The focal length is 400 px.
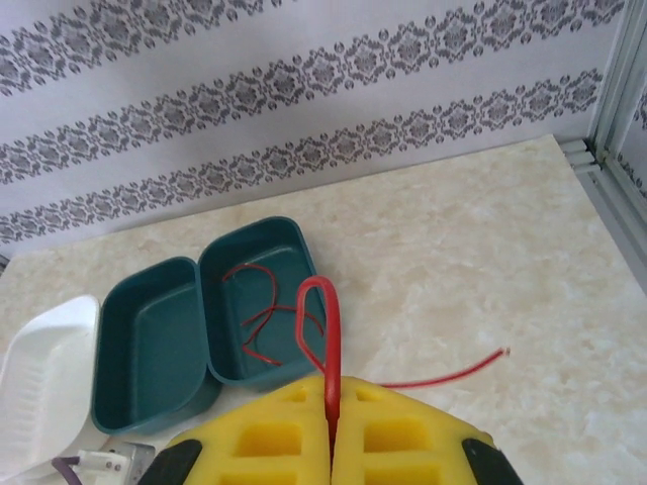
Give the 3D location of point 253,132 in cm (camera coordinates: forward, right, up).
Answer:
(63.3, -11.2, 18.2)

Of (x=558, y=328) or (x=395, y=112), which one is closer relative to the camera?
(x=558, y=328)

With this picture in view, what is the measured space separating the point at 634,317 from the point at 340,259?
0.371 meters

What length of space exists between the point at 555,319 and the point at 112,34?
659 millimetres

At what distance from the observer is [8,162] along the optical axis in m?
0.668

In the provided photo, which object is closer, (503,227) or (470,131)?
(503,227)

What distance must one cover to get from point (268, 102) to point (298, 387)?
56.9cm

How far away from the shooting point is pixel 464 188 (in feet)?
2.046

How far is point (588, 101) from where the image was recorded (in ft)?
1.938

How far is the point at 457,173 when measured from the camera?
0.646 meters

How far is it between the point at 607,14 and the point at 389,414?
2.080 feet

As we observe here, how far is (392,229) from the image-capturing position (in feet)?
2.019

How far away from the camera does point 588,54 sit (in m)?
0.534

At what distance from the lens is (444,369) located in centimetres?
47.1

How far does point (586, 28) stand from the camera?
509 mm

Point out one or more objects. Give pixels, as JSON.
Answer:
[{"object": "red cable", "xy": [334, 349]}]

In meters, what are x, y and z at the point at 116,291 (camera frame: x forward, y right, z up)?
(0.617, -0.323, -0.070)

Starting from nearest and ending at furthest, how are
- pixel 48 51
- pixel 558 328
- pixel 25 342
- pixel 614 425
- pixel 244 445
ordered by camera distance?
1. pixel 244 445
2. pixel 614 425
3. pixel 558 328
4. pixel 48 51
5. pixel 25 342
